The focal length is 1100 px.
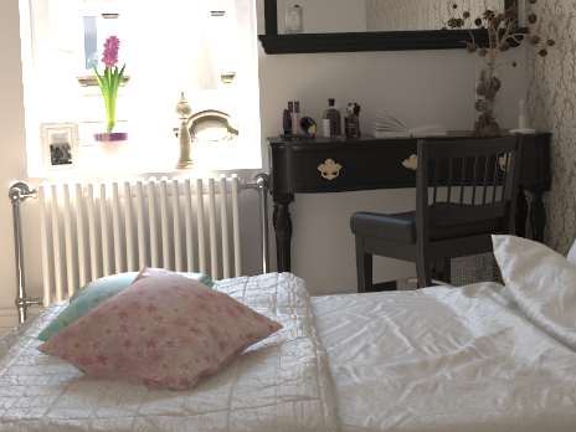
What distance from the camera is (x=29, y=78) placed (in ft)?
15.0

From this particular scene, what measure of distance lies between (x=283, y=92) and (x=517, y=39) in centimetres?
99

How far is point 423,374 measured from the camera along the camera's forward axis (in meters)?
2.20

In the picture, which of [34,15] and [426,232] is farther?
[34,15]

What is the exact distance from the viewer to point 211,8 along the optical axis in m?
4.69

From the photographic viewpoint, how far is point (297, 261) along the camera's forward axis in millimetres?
4605

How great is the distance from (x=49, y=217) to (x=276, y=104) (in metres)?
1.03

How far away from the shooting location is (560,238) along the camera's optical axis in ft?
13.8

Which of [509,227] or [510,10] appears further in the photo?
[510,10]

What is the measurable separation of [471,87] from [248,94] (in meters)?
0.96

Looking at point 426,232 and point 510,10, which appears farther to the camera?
point 510,10

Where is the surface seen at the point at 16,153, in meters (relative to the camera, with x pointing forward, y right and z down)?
(4.47, -1.10, -0.26)

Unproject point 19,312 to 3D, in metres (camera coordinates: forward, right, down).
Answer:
(4.45, -1.08, 0.38)

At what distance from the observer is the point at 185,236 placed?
456 cm

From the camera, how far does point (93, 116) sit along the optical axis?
472 centimetres

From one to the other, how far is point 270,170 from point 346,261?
534 millimetres

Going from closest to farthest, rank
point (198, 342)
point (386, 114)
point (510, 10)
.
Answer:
point (198, 342) → point (510, 10) → point (386, 114)

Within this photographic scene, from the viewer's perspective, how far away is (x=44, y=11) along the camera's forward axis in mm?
4644

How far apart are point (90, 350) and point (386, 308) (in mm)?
906

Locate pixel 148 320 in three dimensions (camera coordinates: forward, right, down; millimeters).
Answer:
(2172, -274, 205)

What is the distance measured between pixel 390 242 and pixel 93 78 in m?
1.67

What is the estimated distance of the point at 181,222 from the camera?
455 cm

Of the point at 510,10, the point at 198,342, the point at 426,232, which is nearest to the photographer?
the point at 198,342
